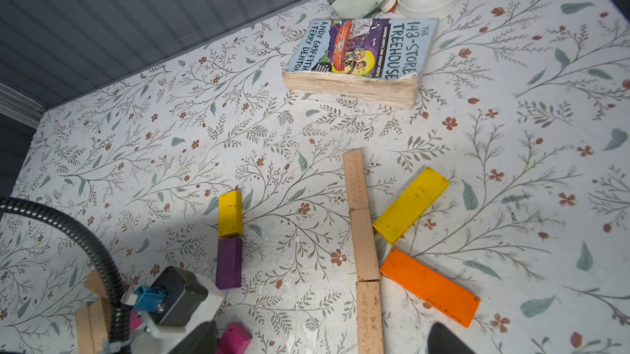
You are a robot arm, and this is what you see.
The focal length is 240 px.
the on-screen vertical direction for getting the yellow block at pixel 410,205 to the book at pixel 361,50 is up
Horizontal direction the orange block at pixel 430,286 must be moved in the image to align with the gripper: left.
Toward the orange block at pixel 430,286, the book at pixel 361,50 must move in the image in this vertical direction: down.
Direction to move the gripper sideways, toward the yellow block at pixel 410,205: right.
